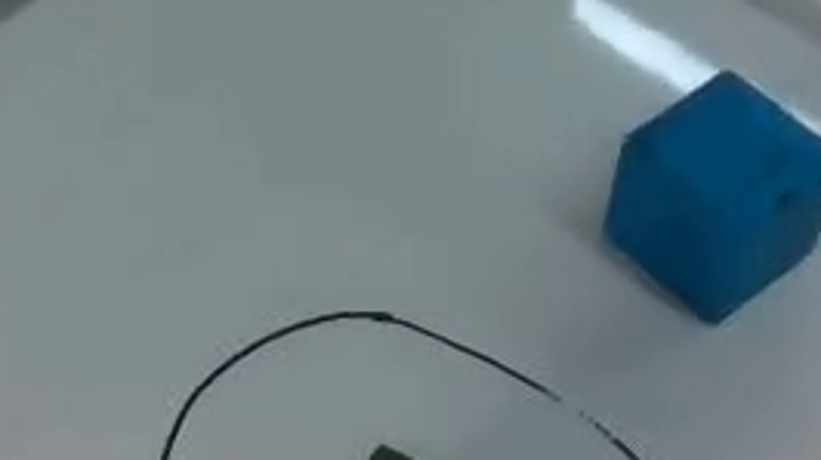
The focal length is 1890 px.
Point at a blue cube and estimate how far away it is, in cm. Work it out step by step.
Pixel: (726, 180)
Edges: (651, 277), (785, 112)
Size in the image = √((785 - 651)² + (277 - 112)²) = 213 px
Real size ≈ 6.8 cm
Depth = focal length × real size / size in the image = 1890 × 6.8 / 213 = 60.3 cm
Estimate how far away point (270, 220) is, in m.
0.64
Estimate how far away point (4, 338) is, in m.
0.61
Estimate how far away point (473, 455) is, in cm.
58.1
